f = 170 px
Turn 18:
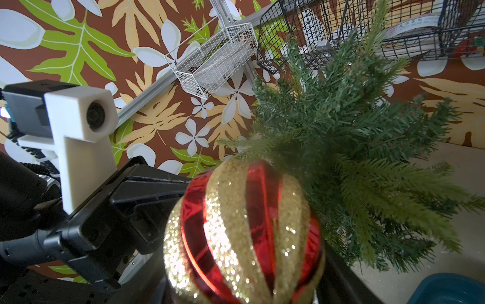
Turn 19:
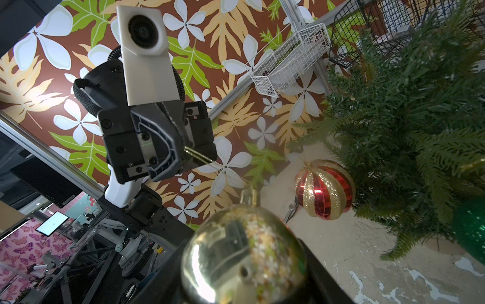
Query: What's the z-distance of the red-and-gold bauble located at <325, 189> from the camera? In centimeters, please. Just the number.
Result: 20.3
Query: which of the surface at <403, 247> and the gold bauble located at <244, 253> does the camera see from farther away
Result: surface at <403, 247>
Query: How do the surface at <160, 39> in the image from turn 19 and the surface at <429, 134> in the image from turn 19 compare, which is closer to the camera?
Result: surface at <160, 39> in the image from turn 19
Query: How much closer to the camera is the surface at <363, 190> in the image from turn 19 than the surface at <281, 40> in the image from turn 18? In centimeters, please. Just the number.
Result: 31.1
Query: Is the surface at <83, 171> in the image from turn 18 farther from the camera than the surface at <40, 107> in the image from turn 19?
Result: no
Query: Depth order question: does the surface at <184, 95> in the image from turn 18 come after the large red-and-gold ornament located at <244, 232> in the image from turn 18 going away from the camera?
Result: yes
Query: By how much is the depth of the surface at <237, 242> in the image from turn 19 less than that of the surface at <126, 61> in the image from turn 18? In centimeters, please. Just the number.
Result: 46.0
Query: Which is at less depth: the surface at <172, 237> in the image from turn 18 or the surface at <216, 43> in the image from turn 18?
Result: surface at <172, 237> in the image from turn 18
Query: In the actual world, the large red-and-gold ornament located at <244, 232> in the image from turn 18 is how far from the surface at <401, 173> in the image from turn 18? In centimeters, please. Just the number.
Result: 16.9
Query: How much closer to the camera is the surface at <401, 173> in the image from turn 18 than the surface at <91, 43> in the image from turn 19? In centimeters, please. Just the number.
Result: 41.6
